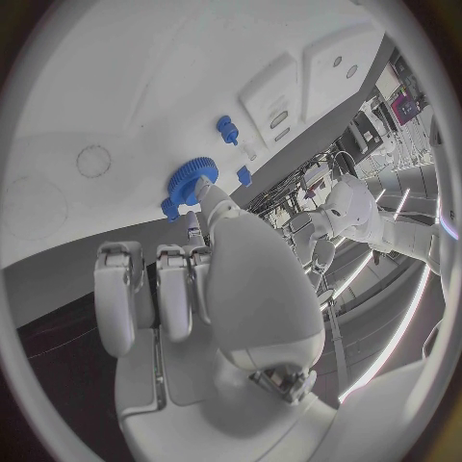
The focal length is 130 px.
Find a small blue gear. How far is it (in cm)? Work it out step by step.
Location: (182, 185)
Endpoints: (173, 203), (209, 159)
Size in the image = √((209 - 173)² + (203 - 159)²) = 57 px
Real size ≈ 5.6 cm
Depth = focal length · real size / size in the image = 130 · 5.6 / 57 = 12.8 cm
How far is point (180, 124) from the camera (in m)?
0.076
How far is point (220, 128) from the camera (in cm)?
9.6
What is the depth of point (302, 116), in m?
0.137
